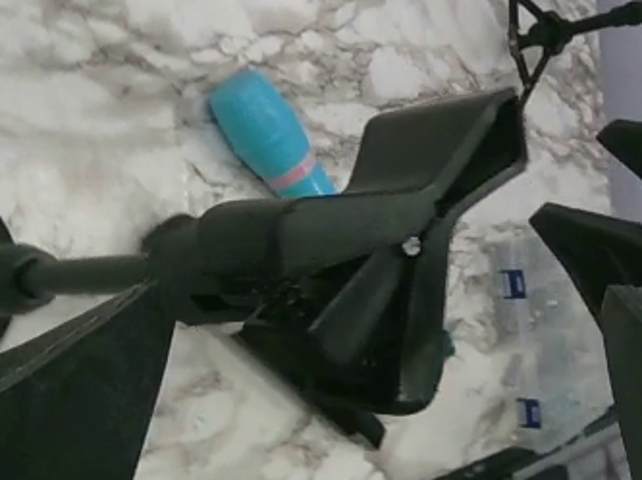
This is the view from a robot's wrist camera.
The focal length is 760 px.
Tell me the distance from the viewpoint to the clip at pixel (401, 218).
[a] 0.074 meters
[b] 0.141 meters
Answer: [b]
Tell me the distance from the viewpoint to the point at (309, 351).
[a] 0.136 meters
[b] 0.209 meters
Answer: [a]
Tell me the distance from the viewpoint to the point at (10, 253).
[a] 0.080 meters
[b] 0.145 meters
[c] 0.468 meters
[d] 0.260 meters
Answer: [d]
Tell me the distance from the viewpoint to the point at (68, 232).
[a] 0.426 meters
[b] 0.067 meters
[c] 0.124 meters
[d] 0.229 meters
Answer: [a]
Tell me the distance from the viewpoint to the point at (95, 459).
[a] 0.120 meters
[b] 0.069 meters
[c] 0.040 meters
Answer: [a]
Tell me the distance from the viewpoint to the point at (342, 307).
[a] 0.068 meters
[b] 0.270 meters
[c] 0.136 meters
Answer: [c]
